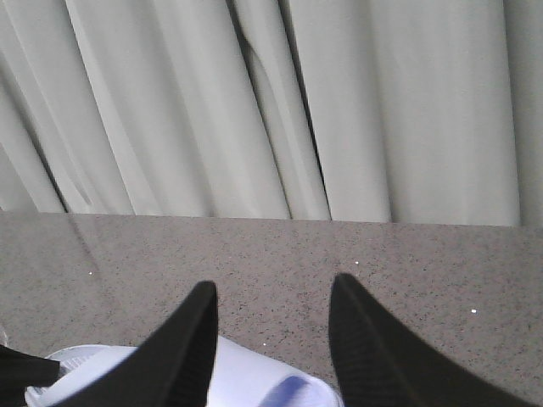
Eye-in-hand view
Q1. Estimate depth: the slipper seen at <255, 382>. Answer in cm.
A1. About 29.9 cm.

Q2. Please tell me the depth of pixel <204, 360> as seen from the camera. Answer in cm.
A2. About 9.3 cm.

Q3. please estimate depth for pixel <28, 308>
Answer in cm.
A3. About 63.2 cm.

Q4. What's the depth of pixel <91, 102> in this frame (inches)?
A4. About 31.2 in.

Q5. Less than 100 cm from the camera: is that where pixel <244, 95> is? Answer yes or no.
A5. Yes.

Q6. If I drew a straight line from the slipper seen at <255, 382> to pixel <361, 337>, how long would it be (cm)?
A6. About 24.1 cm.

